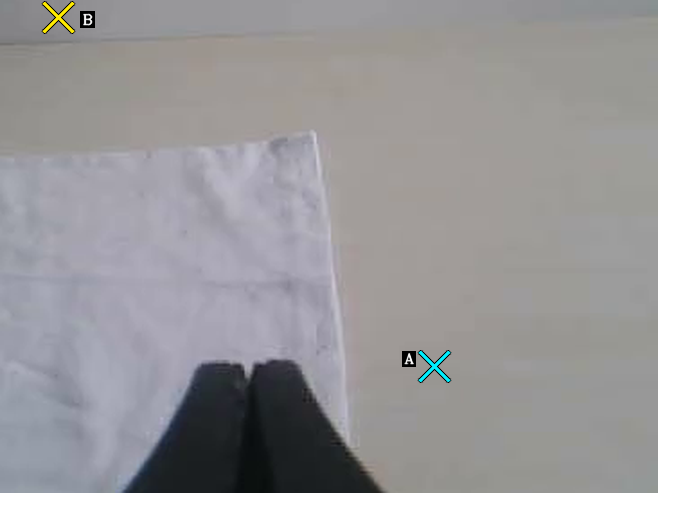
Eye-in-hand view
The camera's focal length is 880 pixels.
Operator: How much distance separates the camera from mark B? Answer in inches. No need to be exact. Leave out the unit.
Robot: 25
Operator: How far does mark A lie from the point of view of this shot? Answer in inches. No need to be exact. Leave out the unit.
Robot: 15
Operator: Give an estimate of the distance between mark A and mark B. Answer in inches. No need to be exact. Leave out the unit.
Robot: 16
